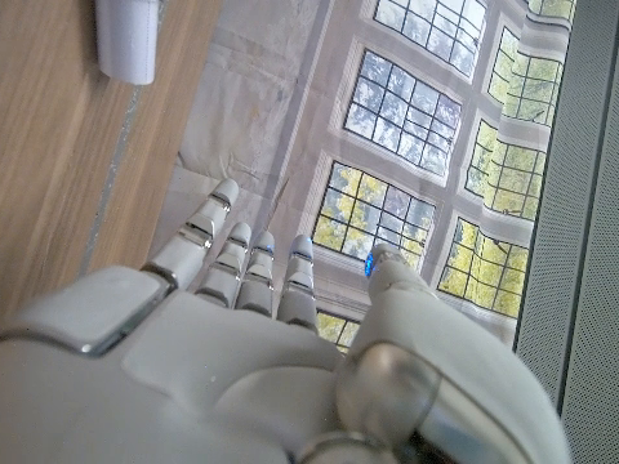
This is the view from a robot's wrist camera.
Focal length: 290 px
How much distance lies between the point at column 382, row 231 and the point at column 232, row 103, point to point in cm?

38.8

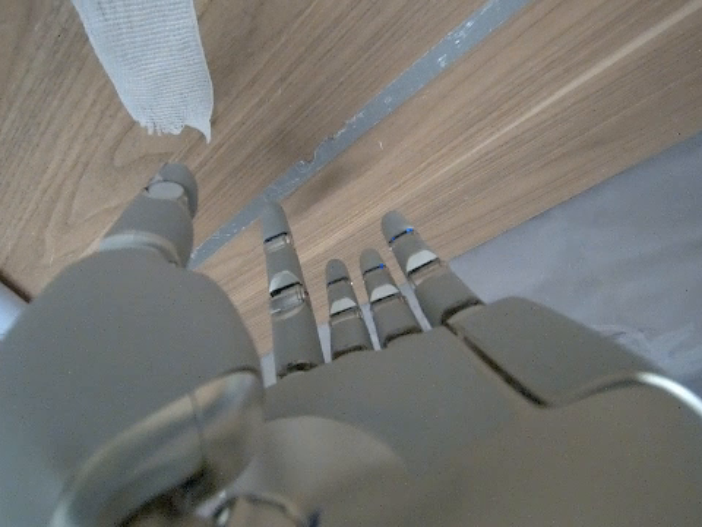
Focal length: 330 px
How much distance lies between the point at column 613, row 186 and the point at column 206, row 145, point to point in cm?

42.3

